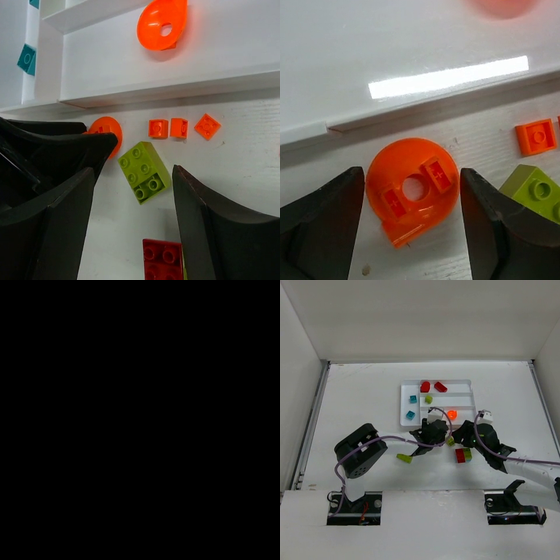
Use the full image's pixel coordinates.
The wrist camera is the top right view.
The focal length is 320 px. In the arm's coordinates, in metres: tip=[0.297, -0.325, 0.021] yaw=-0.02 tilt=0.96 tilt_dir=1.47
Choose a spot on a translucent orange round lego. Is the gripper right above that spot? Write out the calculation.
Translucent orange round lego: at (410, 196)
Spot straight below the gripper: (415, 174)
Error right in the image ≈ -0.002 m
Error up in the image ≈ -0.011 m
Image right, in the arm's axes = (cos(yaw), sin(yaw)) = (cos(-0.02), sin(-0.02)) = (1.000, -0.020)
Image up, in the arm's axes = (-sin(yaw), cos(yaw)) = (0.020, 1.000)
Move = error right · image right + error up · image up = -0.002 · (1.000, -0.020) + (-0.011) · (0.020, 1.000) = (-0.002, -0.011) m
Goal = tip + move = (0.297, -0.325) + (-0.002, -0.011) = (0.295, -0.336) m
Length of the move = √((-0.002)² + (-0.011)²) = 0.011 m
Lined up (within 0.02 m)? 0.011 < 0.02, so yes
